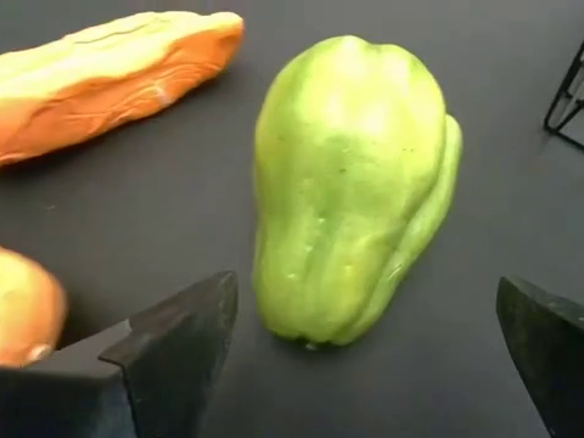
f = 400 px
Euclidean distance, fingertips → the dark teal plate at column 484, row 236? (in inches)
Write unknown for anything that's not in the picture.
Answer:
unknown
